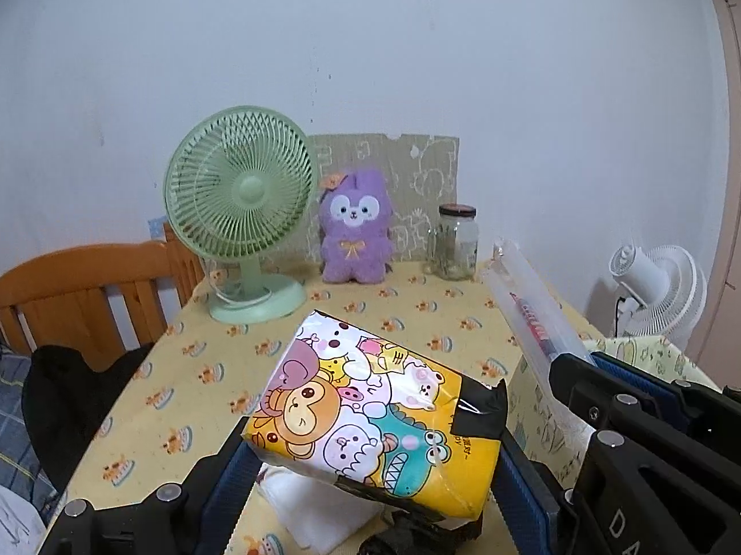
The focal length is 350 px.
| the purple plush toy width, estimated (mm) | 125 |
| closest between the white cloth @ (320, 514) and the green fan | white cloth |
